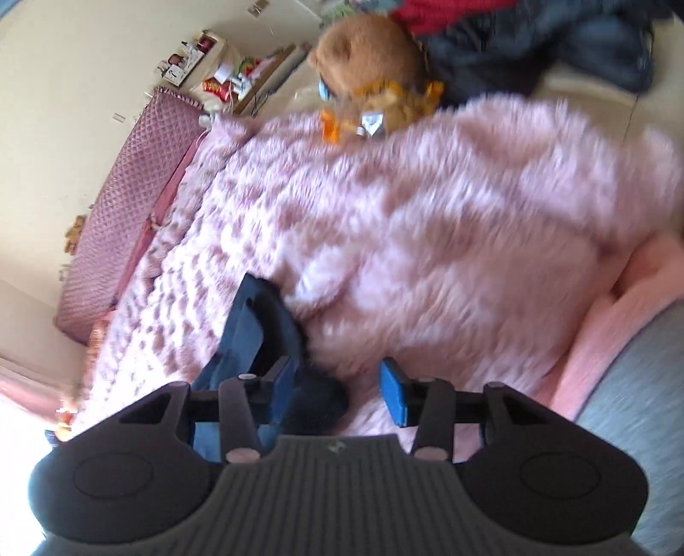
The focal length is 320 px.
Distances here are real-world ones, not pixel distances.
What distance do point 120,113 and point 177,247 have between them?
1.706 metres

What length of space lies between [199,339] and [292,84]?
3.468 ft

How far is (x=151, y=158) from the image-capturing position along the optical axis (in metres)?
1.656

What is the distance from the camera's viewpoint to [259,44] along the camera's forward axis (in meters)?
1.776

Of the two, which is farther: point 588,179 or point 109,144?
point 109,144

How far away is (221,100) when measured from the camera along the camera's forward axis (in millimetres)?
1512

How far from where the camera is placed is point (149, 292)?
891mm

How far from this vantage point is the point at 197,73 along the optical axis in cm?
155.5

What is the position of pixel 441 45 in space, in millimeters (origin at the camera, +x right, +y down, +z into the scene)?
(115, -272, 273)

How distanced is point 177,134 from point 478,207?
2.052 meters

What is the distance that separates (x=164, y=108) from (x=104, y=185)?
25.51 inches

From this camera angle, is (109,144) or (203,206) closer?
(203,206)

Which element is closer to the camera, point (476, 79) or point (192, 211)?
point (476, 79)

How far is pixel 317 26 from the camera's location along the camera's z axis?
185.8 centimetres

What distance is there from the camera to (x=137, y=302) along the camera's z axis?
0.939m

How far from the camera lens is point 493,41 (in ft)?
0.752

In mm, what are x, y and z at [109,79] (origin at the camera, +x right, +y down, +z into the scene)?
(-1594, -1433, 1416)

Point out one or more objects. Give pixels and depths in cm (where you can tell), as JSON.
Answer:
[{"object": "brown teddy bear", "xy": [367, 56], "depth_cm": 30.0}, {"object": "quilted pink headboard", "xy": [124, 205], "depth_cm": 170.6}, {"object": "pants", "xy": [252, 316]}, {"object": "blanket", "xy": [427, 213]}]
